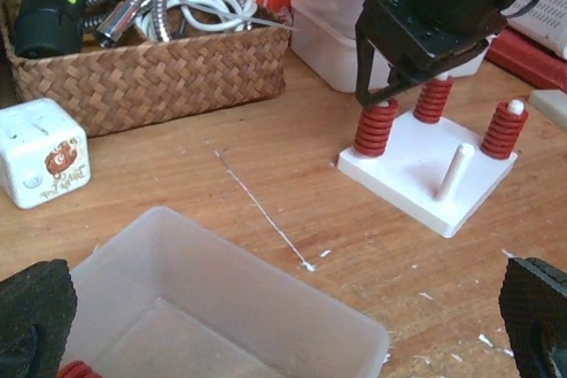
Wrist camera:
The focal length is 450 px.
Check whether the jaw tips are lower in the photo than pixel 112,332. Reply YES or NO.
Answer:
NO.
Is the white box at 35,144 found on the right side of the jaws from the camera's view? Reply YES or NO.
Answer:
NO.
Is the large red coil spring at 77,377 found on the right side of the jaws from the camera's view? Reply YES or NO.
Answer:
NO.
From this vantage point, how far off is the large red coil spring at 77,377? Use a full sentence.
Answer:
The range from the camera to the large red coil spring at 77,377 is 21.3 centimetres.
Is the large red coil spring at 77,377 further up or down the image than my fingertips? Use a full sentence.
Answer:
The large red coil spring at 77,377 is further down in the image.
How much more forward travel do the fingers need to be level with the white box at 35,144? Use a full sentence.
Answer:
Projected onto the approach axis, the distance from the fingertips to the white box at 35,144 comes to 20.0 centimetres.
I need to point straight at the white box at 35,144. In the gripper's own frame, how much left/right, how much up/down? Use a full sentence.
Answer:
To center the white box at 35,144 on the tool axis, the gripper moves 17.6 centimetres left and 7.5 centimetres down.
